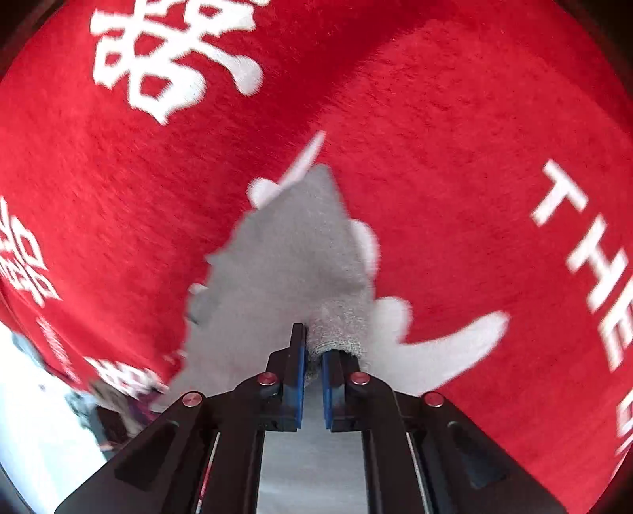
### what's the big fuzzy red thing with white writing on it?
it looks like a red plush cloth or blanket with white characters and letters printed on it.

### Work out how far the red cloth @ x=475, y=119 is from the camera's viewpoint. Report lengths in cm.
10.3 cm or so.

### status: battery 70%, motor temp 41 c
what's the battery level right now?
70%

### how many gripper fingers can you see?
there are two gripper fingers.

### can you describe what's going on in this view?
a black two-fingered gripper is pinching a piece of grey fabric and holding it up in a peak. behind it is a big red fuzzy cloth with white characters and lettering on it. there's a bright white area and some clutter off at the lower left.

